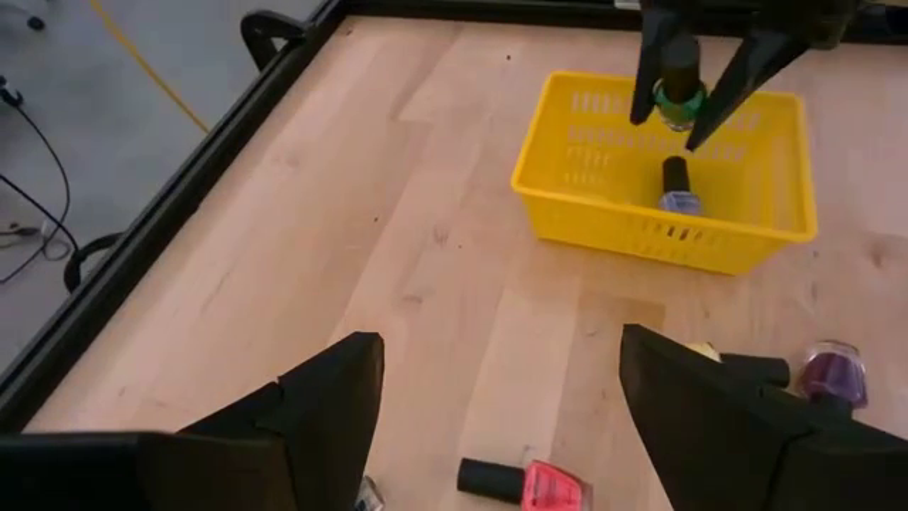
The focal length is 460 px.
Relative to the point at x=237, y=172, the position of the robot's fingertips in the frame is lower.
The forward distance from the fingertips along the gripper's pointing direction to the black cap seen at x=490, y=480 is 7.0 cm.
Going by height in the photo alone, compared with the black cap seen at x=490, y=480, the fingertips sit higher.
